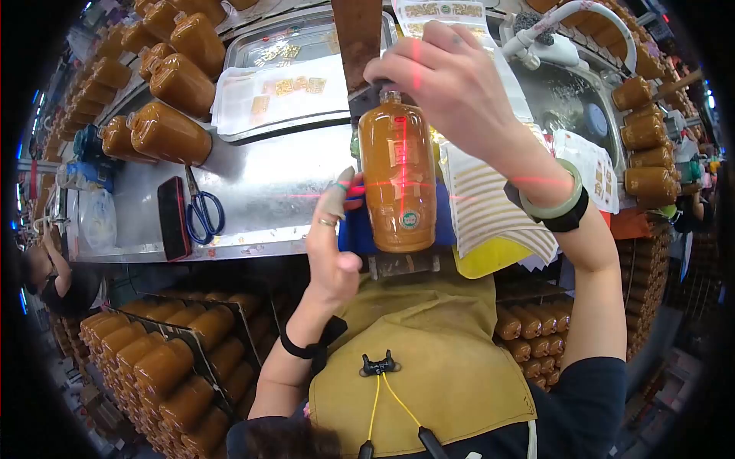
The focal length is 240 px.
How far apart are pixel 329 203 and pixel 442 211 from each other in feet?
0.55

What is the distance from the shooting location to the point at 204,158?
347 mm

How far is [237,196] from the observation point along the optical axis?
358 mm

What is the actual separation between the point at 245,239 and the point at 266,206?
0.225 feet

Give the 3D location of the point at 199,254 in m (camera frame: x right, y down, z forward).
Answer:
(-0.335, 0.061, 0.356)

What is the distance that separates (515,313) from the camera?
728mm

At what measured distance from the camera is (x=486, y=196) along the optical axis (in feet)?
1.15

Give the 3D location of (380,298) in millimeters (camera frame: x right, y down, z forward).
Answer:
(9, 135, 398)

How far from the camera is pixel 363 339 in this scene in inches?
10.22

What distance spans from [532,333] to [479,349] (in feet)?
2.10

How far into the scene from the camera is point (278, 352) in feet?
0.96

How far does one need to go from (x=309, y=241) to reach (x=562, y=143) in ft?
1.65

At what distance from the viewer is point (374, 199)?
0.850ft

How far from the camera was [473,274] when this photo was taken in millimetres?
360

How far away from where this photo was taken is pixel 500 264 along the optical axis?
1.168 feet

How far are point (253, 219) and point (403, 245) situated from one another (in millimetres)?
257

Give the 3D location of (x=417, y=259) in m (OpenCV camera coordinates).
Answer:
(0.063, 0.056, 0.349)
